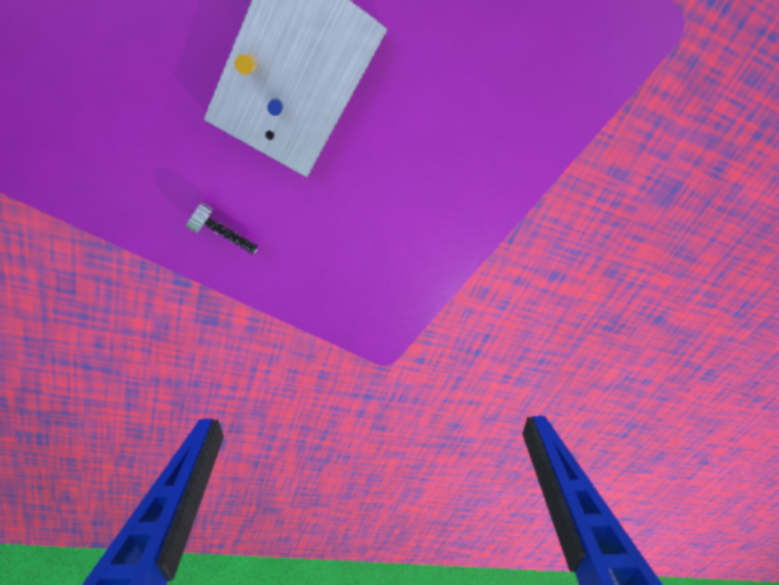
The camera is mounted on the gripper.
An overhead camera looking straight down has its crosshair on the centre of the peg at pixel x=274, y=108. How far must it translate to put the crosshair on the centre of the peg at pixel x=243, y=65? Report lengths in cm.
2.4

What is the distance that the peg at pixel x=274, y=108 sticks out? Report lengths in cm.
0.7

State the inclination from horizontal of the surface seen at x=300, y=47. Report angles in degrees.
0

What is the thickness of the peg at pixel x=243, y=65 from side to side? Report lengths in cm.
0.9

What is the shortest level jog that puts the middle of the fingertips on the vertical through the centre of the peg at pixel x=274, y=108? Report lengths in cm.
7.2

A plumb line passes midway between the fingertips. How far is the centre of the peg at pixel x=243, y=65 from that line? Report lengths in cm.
9.6

